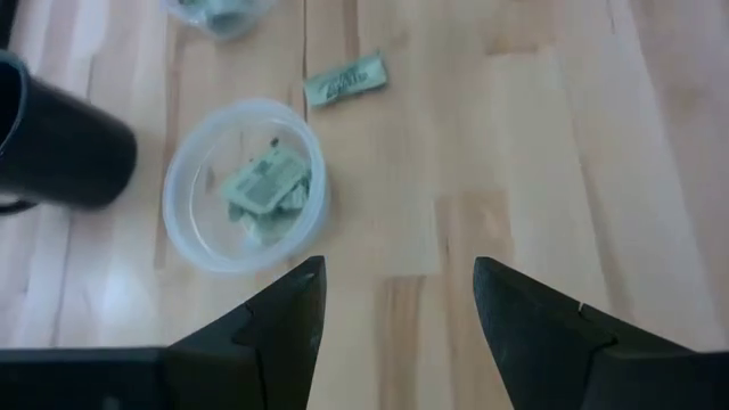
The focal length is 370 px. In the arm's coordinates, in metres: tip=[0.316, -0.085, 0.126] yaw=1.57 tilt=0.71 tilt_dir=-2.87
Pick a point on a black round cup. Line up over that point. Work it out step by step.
Black round cup: at (51, 141)
Spot straight below the gripper: (431, 304)
Gap right in the picture: about -0.244 m
Gap up in the picture: about 0.108 m
Picture right, in the arm's axes = (cos(yaw), sin(yaw)) = (cos(1.57), sin(1.57)) = (0.001, 1.000)
Picture up, in the arm's axes = (-sin(yaw), cos(yaw)) = (-1.000, 0.001)
Move = gap right * picture right + gap up * picture up = -0.244 * (0.001, 1.000) + 0.108 * (-1.000, 0.001) = (-0.108, -0.244) m
New position = tip + move = (0.316, -0.085) + (-0.108, -0.244) = (0.208, -0.329) m
Length of the move = sqrt((-0.108)^2 + (-0.244)^2) = 0.267 m
Already lined up (within 0.02 m)? 0.267 >= 0.02, so no
